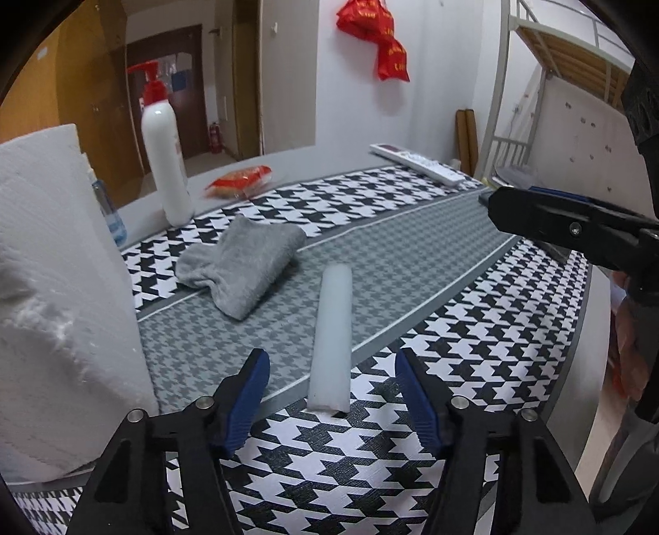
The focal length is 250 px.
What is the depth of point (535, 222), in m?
0.07
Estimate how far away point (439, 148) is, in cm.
173.2
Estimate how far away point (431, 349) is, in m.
0.15
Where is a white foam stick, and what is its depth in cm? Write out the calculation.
Position in the image: (333, 344)
Endpoints: (315, 336), (350, 338)
Apparent size = √((350 - 315)² + (338 - 336)²) = 35 px
Real size ≈ 2.1 cm
Distance from the camera = focal length × real size / apparent size = 250 × 2.1 / 35 = 15.0 cm
